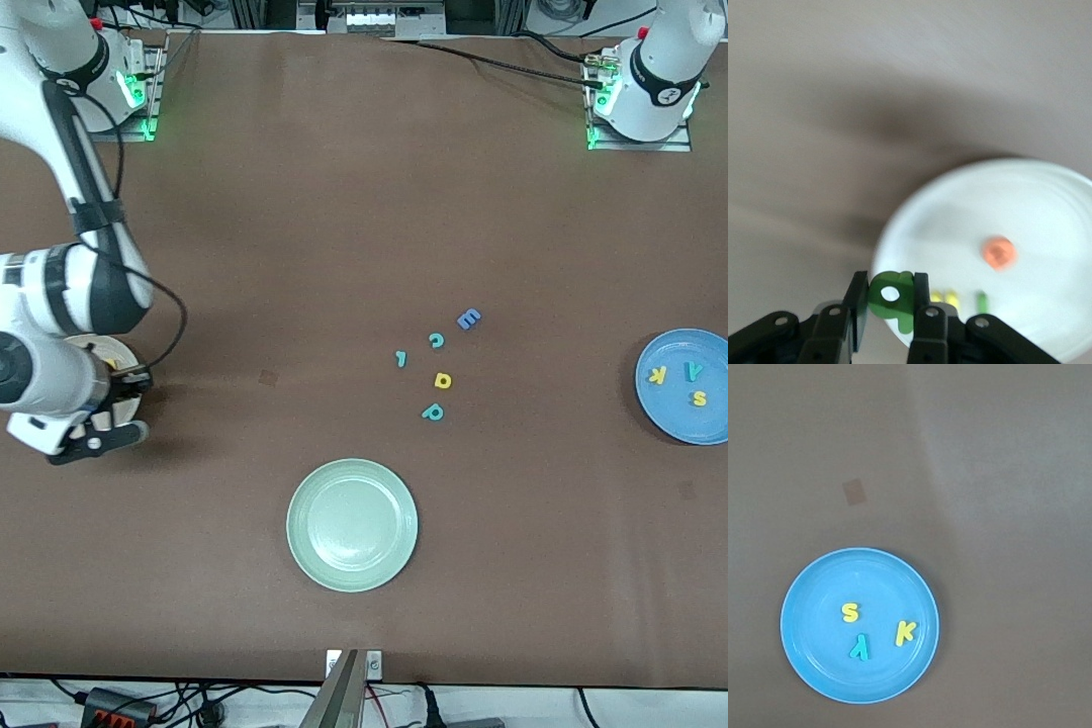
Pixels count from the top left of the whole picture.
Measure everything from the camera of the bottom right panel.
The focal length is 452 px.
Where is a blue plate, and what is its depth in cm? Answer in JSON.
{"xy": [815, 655], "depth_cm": 58.3}
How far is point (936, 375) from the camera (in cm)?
55.3
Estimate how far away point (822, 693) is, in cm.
57.5
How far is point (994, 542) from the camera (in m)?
0.579
